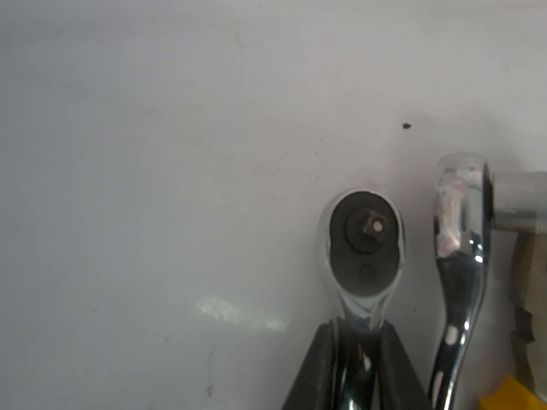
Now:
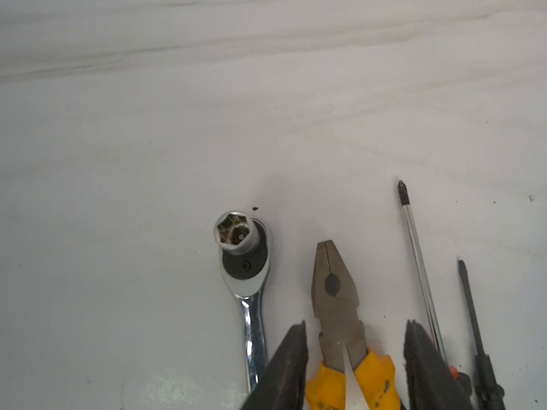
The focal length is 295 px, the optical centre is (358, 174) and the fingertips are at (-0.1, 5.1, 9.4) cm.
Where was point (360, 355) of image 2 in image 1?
out of view
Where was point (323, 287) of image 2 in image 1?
[544, 264]
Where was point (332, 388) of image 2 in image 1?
out of view
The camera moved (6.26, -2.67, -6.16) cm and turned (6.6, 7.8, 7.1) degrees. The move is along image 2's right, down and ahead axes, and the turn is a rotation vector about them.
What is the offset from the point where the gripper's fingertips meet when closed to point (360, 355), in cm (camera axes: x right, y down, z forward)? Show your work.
Match in image 1: out of view, so can't triangulate
Depth ≈ 14.8 cm
Right of the camera ≈ 0.1 cm
Down from the camera ≈ 8.5 cm
Offset = (right, down, depth) − fingertips = (0.1, 8.5, 14.8) − (-0.1, 5.1, 9.4) = (0.2, 3.4, 5.4) cm
Between the fingers? no
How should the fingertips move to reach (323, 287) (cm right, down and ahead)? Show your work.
Match in image 1: (544, 264)
Lens distortion: small
Without the rotation = (544, 264) rotated by (-6.6, -7.8, -7.1) degrees = (509, 273)
Parallax in x = 509 − 323 = 186 px
Pixels from centre = 509 − 358 = 151 px
Depth = (focal length × move right − pixels from centre × move ahead) / parallax = (295 × 6.26 − 151 × (-6.16)) / 186 = (1846.7 − (-930.16)) / 186 = 2776.86 / 186 = 14.9 cm
Right of the camera ≈ -1.8 cm
Down from the camera ≈ 5.3 cm
Offset = (right, down, depth) − fingertips = (-1.8, 5.3, 14.9) − (-0.1, 5.1, 9.4) = (-1.7, 0.2, 5.5) cm
Between the fingers? no
